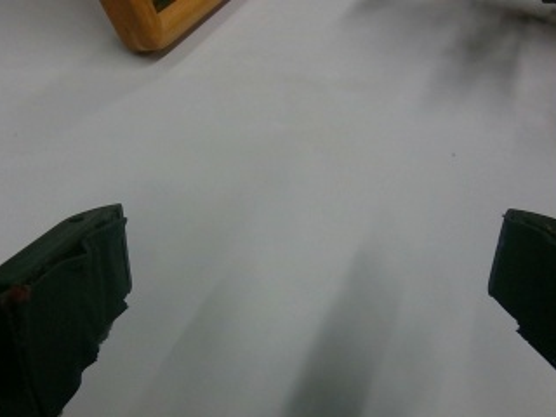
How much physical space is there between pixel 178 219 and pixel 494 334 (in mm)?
127

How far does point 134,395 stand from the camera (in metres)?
0.110

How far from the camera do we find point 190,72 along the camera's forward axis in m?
0.197

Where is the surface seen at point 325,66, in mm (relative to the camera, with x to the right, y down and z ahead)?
(28, -82, 219)

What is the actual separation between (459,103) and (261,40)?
12.2cm

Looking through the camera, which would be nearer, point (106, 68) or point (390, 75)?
point (106, 68)

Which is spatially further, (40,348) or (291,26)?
(291,26)

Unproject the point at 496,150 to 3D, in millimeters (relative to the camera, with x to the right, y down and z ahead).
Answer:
(116, -31, 201)

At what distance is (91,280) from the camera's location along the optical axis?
74 mm

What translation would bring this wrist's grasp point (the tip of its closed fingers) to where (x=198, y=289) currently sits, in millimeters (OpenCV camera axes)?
(-36, 21, 18)

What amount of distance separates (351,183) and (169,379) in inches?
4.27

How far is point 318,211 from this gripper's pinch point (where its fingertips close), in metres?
0.047

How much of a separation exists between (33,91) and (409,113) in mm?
188

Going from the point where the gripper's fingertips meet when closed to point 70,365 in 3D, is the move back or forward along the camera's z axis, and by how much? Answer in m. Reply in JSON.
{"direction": "back", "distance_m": 0.045}

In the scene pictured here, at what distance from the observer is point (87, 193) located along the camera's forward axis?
146 millimetres

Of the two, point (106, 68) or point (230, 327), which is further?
point (106, 68)

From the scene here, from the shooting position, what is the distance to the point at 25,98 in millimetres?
168

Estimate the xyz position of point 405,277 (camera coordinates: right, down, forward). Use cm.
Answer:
(5.0, 2.7, 14.8)

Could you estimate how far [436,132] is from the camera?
0.202 metres

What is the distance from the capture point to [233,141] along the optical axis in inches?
6.84

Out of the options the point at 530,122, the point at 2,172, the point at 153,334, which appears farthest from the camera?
the point at 530,122

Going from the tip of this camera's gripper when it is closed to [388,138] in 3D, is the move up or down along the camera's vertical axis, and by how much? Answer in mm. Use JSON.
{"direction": "up", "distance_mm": 43}

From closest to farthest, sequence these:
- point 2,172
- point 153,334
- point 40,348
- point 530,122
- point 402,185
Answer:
point 40,348, point 153,334, point 2,172, point 402,185, point 530,122

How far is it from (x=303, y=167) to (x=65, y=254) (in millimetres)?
118

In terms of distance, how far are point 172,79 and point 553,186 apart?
202 mm

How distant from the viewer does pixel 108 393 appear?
10.9 cm

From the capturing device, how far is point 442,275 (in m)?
0.151
